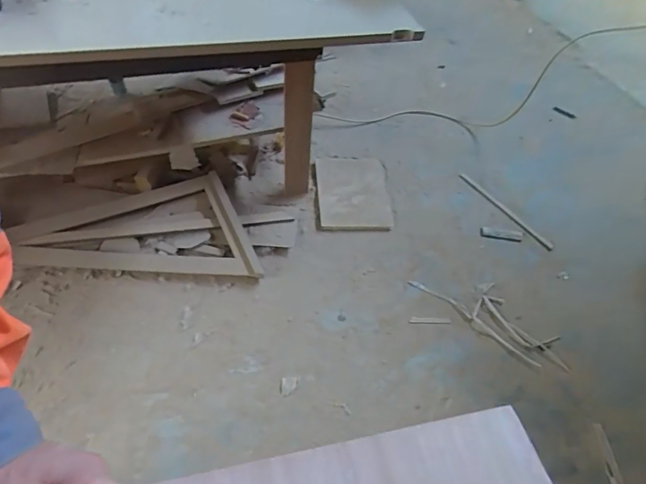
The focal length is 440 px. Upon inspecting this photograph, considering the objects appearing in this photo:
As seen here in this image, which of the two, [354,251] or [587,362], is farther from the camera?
[354,251]

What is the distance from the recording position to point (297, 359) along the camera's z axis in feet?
4.11

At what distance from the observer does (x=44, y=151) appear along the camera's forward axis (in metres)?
1.36

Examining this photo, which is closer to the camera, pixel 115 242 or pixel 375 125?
pixel 115 242

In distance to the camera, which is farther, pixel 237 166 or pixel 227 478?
pixel 237 166

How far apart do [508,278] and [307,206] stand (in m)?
0.76

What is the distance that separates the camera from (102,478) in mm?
306

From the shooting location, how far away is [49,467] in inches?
11.43

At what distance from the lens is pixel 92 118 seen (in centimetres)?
161.5

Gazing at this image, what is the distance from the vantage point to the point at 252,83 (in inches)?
64.24

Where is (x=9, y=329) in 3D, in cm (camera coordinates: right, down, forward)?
(-22.0, 6.2, 31.1)

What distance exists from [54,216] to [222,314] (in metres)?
0.67

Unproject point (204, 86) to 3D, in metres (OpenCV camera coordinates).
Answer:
(-0.428, -0.564, 1.599)

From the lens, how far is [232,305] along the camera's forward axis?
1368mm

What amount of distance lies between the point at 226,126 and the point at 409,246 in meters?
0.77

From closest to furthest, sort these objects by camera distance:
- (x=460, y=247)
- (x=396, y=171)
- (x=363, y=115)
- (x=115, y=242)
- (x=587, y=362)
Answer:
(x=587, y=362), (x=115, y=242), (x=460, y=247), (x=396, y=171), (x=363, y=115)

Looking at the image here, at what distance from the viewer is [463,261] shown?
5.124 feet

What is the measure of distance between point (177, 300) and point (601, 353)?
1262 mm

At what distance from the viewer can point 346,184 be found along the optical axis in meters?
1.72

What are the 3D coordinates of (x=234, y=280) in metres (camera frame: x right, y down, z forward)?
(-0.281, 0.122, 1.409)

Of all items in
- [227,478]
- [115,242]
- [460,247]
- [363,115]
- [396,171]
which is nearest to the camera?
[227,478]

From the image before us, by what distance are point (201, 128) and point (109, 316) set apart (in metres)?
0.70

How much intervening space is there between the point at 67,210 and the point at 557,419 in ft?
5.32
